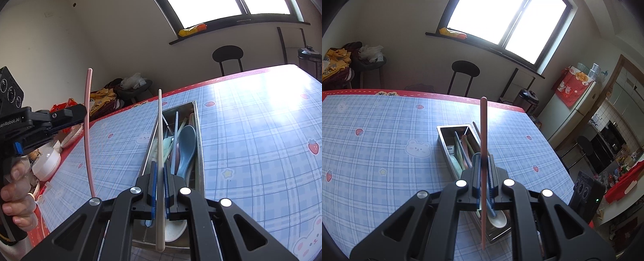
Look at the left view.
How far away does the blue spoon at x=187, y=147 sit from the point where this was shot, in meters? 0.207m.
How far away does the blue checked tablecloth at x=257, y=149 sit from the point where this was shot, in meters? 0.167m.
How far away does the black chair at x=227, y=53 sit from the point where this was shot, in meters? 0.756m.
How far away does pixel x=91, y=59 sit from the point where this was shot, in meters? 1.132m.
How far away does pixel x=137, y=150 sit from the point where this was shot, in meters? 0.315m.
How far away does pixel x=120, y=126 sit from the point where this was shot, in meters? 0.493m.
